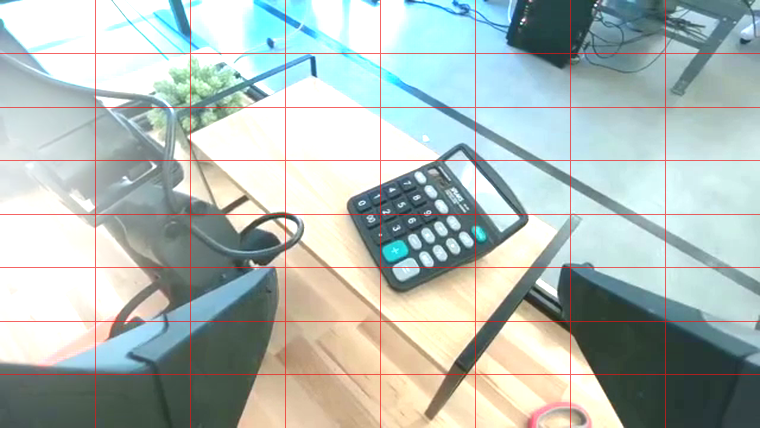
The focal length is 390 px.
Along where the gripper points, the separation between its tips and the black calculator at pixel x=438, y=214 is 266mm.
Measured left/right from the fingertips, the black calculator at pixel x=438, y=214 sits 40mm to the right.
